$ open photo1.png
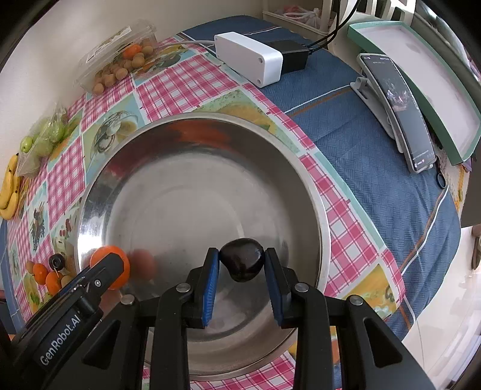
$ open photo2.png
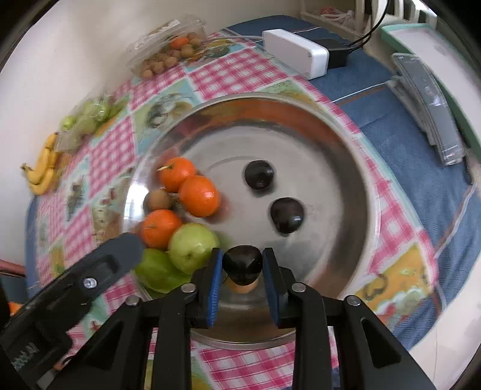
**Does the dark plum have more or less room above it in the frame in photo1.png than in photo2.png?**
more

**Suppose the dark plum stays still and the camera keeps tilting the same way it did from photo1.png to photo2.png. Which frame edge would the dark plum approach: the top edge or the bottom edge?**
the top edge

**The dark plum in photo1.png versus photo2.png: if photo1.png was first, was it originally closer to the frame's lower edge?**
yes

